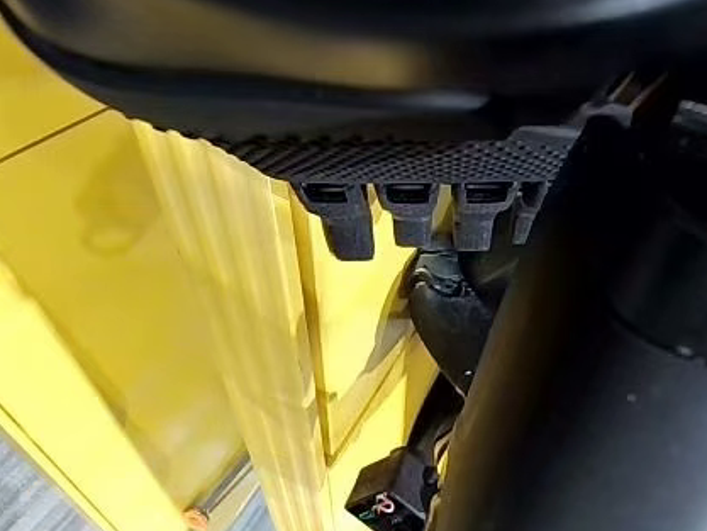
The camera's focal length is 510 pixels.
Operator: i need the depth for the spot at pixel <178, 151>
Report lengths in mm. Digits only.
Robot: 158
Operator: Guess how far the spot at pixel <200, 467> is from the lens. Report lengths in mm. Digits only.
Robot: 844
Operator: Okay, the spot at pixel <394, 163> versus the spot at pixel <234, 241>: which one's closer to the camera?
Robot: spot at pixel <394, 163>
